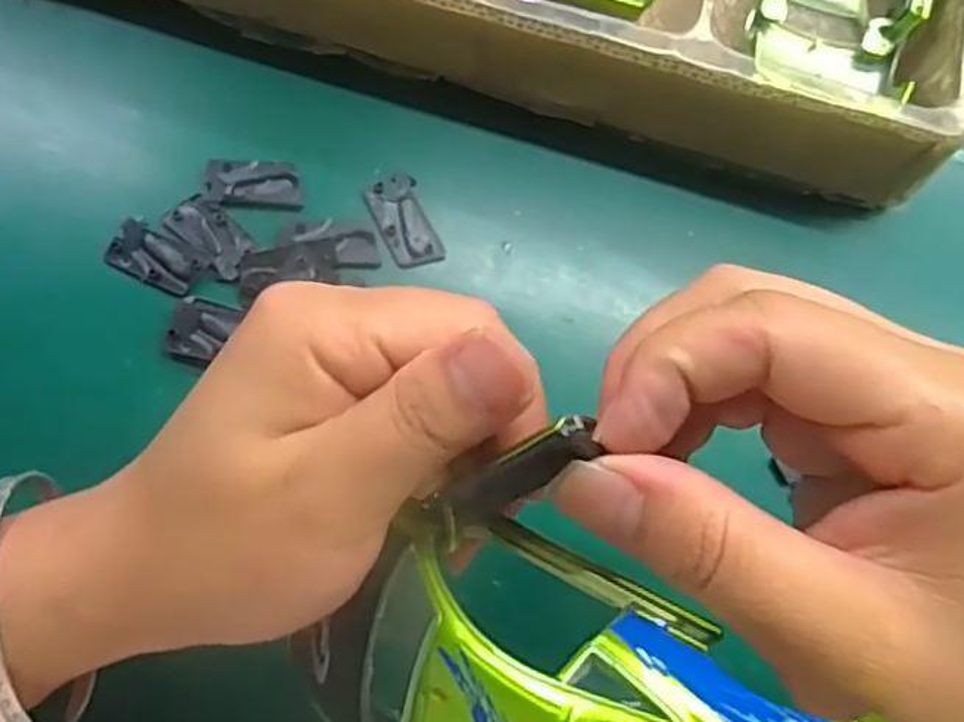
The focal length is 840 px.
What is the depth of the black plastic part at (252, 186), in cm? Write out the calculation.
Endpoints: (202, 181), (301, 188)
Physical size ≈ 3.4 cm
Apparent size = √((301 − 202)² + (188 − 181)²) = 99 px
Depth = focal length × physical size / apparent size = 840 × 3.4 / 99 = 28.8 cm
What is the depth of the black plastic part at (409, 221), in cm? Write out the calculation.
Endpoints: (383, 177), (424, 267)
Physical size ≈ 3.4 cm
Apparent size = √((424 − 383)² + (267 − 177)²) = 99 px
Depth = focal length × physical size / apparent size = 840 × 3.4 / 99 = 28.8 cm
